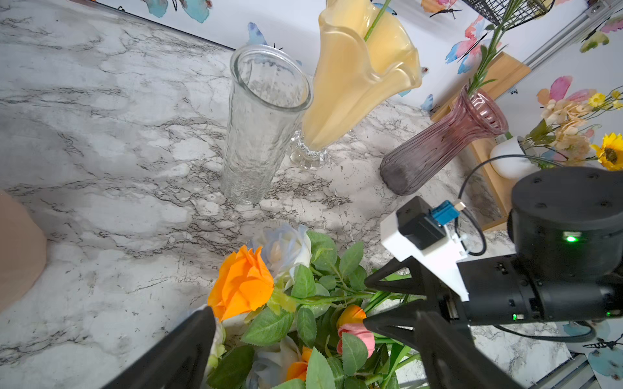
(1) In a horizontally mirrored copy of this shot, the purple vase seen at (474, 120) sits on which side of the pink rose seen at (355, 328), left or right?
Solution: left
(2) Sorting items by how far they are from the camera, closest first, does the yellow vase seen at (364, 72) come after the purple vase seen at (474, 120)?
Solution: no
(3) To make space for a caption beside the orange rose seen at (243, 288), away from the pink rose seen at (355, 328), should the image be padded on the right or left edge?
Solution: left
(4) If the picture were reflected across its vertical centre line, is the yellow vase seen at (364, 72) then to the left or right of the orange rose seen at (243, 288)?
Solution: left
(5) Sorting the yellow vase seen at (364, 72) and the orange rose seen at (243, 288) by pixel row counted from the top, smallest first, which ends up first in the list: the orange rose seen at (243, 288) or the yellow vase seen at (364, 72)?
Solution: the yellow vase
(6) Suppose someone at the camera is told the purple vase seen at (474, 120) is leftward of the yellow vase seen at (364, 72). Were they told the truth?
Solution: no
